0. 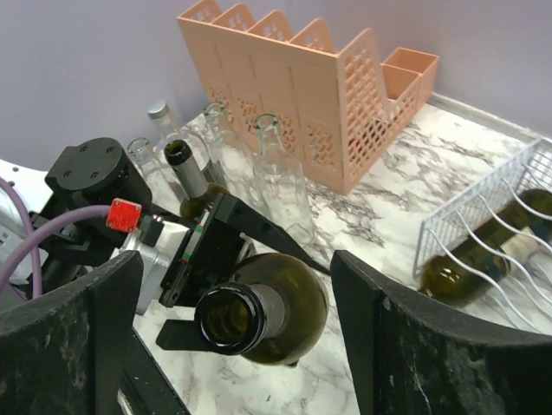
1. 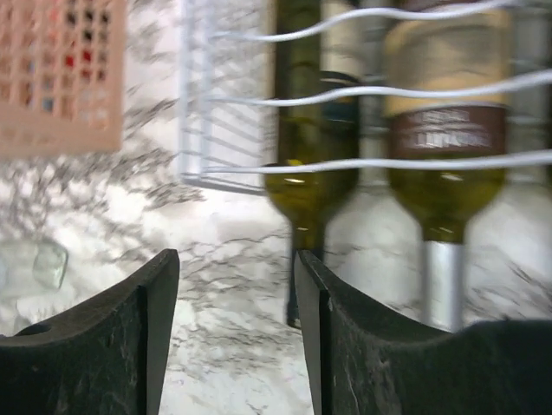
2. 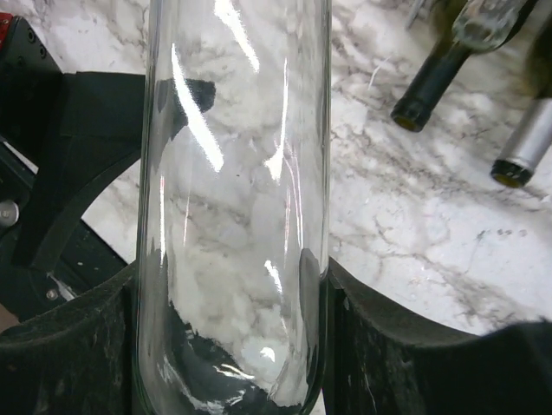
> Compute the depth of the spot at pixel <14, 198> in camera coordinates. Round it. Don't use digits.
Thirty-nine centimetres.
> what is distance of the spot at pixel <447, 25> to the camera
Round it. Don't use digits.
Thirty-one centimetres.
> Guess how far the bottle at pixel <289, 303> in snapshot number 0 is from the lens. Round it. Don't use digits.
Twenty-two centimetres.
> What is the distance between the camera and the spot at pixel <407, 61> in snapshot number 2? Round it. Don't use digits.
Thirty-seven centimetres.
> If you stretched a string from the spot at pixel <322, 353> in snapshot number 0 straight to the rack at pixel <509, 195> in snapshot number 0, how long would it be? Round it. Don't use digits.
Thirty-four centimetres.
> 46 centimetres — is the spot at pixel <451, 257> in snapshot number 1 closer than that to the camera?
Yes.
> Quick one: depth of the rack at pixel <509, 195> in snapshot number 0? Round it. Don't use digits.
Fifty-four centimetres.
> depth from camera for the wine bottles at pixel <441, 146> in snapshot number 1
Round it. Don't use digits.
Twenty-two centimetres.
